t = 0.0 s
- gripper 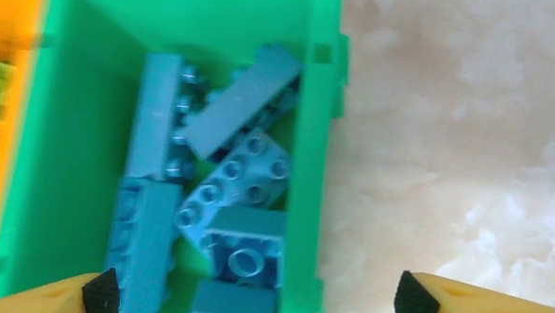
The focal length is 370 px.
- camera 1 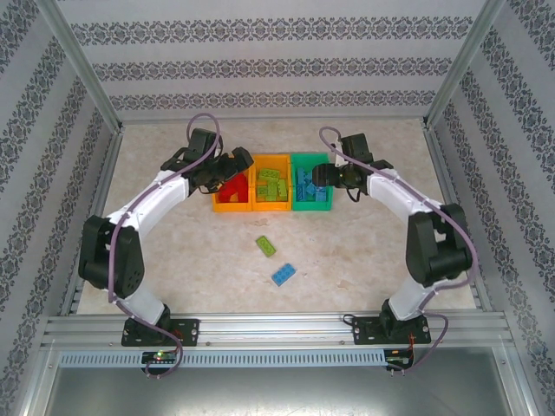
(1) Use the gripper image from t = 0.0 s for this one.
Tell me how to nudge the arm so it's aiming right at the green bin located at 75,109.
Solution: 77 mm to the left, 19 mm up
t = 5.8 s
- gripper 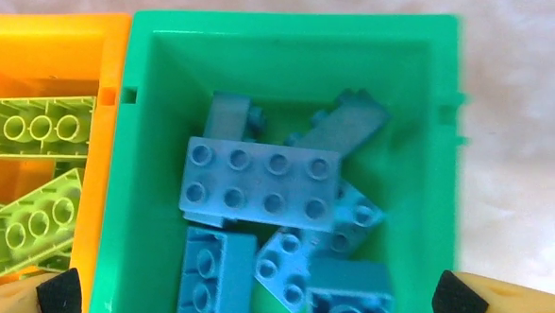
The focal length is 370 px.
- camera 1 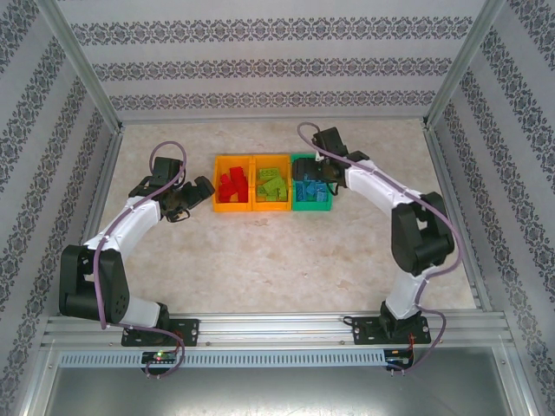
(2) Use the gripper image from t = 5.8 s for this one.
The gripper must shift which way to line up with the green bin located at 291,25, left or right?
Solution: right
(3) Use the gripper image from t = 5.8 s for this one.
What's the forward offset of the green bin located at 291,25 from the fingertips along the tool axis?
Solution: 72 mm
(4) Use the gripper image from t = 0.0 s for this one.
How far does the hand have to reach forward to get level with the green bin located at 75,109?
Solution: 83 mm
